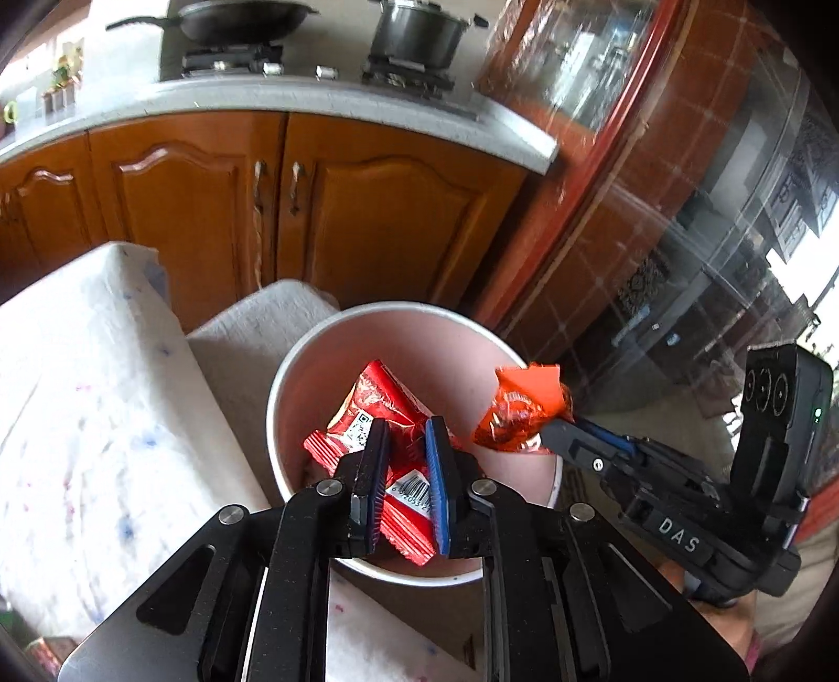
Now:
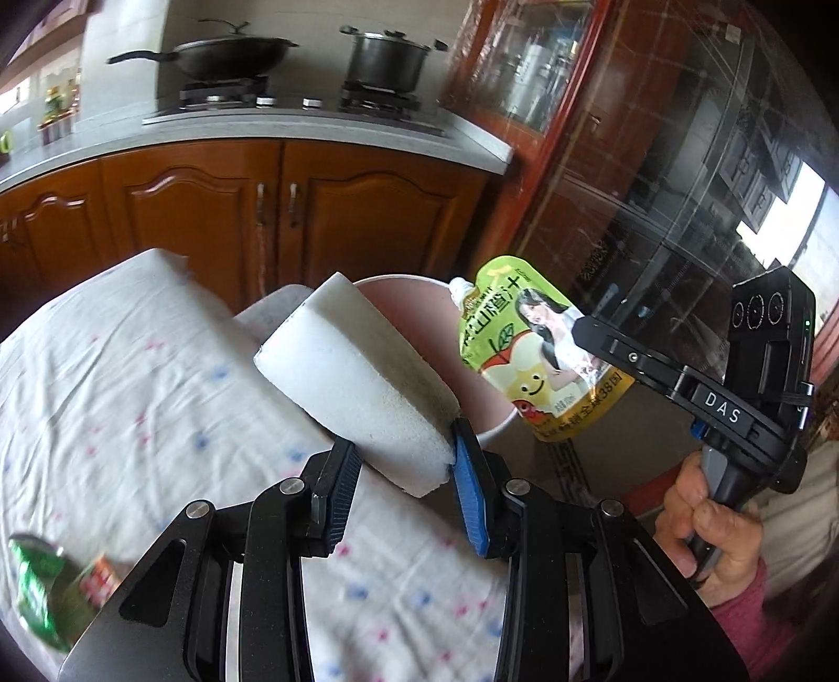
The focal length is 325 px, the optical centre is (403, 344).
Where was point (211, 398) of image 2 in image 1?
[138, 474]
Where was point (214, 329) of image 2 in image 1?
[150, 372]
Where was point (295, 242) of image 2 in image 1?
[296, 231]
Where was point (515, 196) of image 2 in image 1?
[555, 200]
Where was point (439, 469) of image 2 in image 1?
moved
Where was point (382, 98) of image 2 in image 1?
[409, 74]
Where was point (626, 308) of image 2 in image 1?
[656, 334]
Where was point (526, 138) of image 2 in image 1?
[573, 135]
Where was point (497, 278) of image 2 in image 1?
moved
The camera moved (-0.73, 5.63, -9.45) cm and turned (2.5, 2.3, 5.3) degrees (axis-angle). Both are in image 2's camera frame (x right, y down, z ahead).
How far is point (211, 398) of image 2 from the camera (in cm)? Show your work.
Match in image 1: (138, 474)
Lens distortion: too large to triangulate
Depth by eye ≈ 21.8 cm
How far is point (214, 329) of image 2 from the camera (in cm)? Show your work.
Match in image 1: (150, 372)
Lens distortion: too large to triangulate
Depth by eye ≈ 25.9 cm
